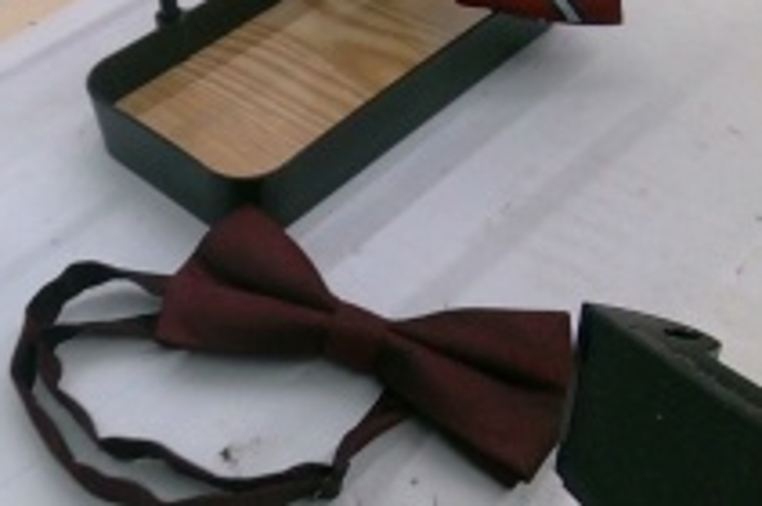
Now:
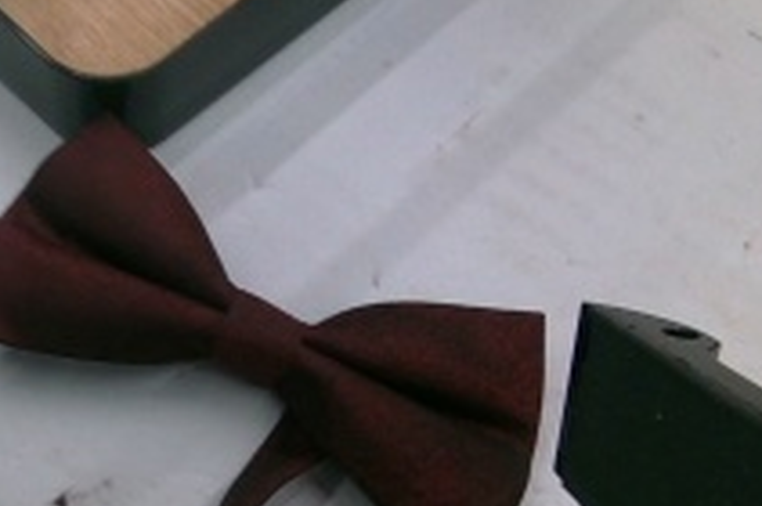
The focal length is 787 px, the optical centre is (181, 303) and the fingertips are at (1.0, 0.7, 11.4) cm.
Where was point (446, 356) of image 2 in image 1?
[495, 339]
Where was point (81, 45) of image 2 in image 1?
[226, 165]
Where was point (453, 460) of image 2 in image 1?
[505, 404]
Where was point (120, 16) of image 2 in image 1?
[250, 150]
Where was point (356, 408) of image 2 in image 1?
[429, 368]
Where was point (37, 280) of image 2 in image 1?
[206, 303]
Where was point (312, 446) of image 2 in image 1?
[403, 403]
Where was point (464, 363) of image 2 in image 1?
[509, 344]
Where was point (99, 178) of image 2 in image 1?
[243, 241]
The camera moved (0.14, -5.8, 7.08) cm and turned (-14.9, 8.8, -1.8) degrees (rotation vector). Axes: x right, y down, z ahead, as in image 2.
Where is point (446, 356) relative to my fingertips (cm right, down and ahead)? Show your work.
Same point in image 1: (495, 339)
Lens distortion: small
Without the rotation = (495, 339) rotated by (14.9, -8.8, 1.8) degrees = (368, 142)
Parallax in y = 142 - 356 = -214 px
Pixels from centre = 142 - 303 = -161 px
Depth = (focal length · move down - pixels from centre · move ahead) / parallax = (787 · (-5.8) - (-161) · 7.08) / (-214) = (-4564.6 - (-1139.88)) / (-214) = -3424.72 / (-214) = 16.0 cm
Right of the camera = (x - centre x) · depth / focal length = (446 - 181) · 16.0 / 787 = 5.4 cm
Down from the camera = (y - centre y) · depth / focal length = (356 - 303) · 16.0 / 787 = 1.1 cm
From the fingertips = (right, down, depth) - fingertips = (5.4, 1.1, 16.0) - (1.0, 0.7, 11.4) = (4.4, 0.4, 4.6) cm
Between the fingers? no
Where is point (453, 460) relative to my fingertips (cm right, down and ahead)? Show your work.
Same point in image 1: (505, 404)
Lens distortion: small
Without the rotation = (505, 404) rotated by (14.9, -8.8, 1.8) degrees = (370, 206)
Parallax in y = 206 - 460 = -254 px
Pixels from centre = 206 - 303 = -97 px
Depth = (focal length · move down - pixels from centre · move ahead) / parallax = (787 · (-5.8) - (-97) · 7.08) / (-254) = (-4564.6 - (-686.76)) / (-254) = -3877.84 / (-254) = 15.3 cm
Right of the camera = (x - centre x) · depth / focal length = (453 - 181) · 15.3 / 787 = 5.3 cm
Down from the camera = (y - centre y) · depth / focal length = (460 - 303) · 15.3 / 787 = 3.1 cm
From the fingertips = (right, down, depth) - fingertips = (5.3, 3.1, 15.3) - (1.0, 0.7, 11.4) = (4.3, 2.4, 3.9) cm
Between the fingers? no
